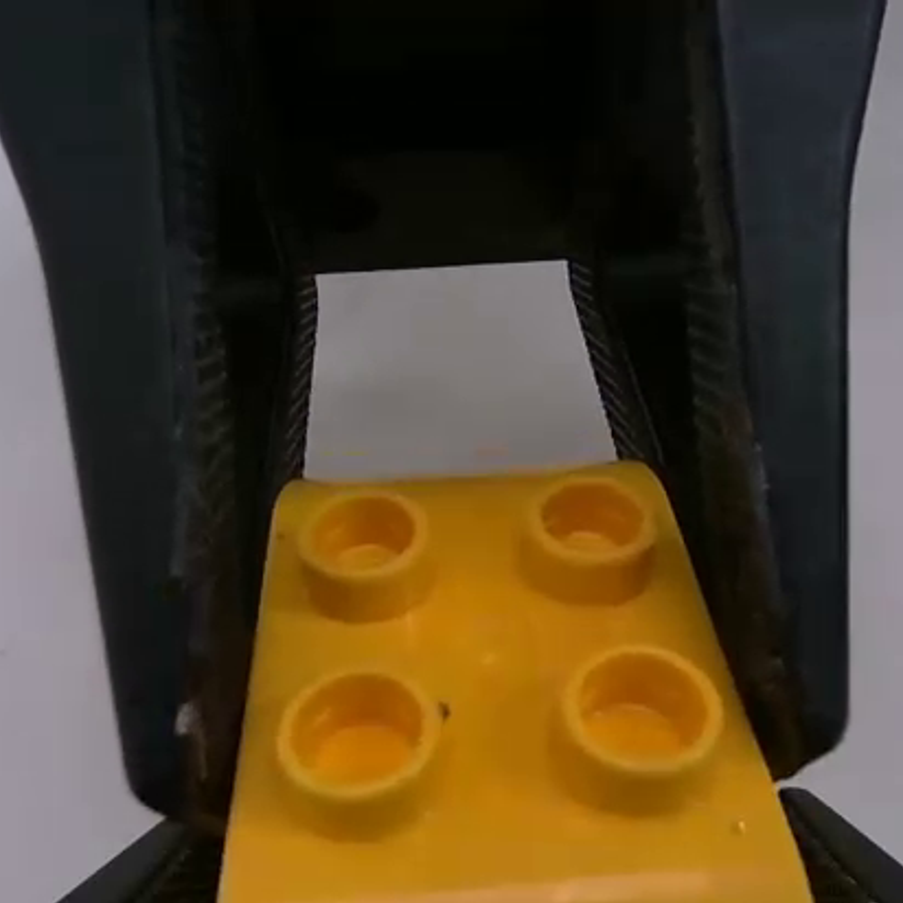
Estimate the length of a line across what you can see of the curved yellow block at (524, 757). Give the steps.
Real span ≈ 3.2 cm
Edge pixels: (239, 757), (763, 757)
Apparent span = 763 − 239 = 524 px
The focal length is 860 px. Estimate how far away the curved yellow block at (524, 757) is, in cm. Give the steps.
Distance from the camera = focal length × real span ÷ apparent span = 860 × 3.2 ÷ 524 = 5.3 cm
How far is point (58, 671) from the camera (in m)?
0.132
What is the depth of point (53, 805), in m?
0.117
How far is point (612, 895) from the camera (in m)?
0.046
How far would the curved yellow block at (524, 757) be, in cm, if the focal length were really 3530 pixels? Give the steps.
Distance from the camera = focal length × real span ÷ apparent span = 3530 × 3.2 ÷ 524 = 21.6 cm
